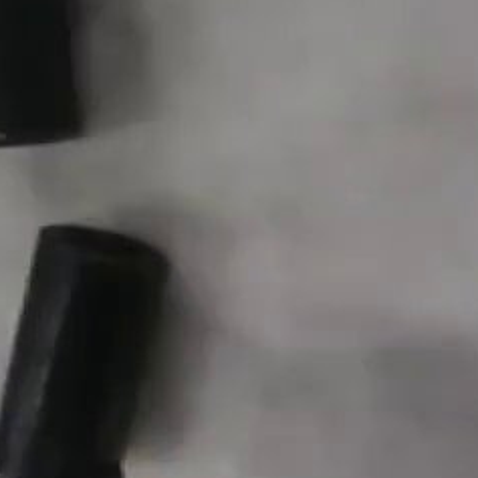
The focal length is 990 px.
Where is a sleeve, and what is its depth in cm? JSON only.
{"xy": [83, 355], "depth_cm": 13.2}
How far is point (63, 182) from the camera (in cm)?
14.6
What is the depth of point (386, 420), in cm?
14.0
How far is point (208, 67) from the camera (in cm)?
13.9
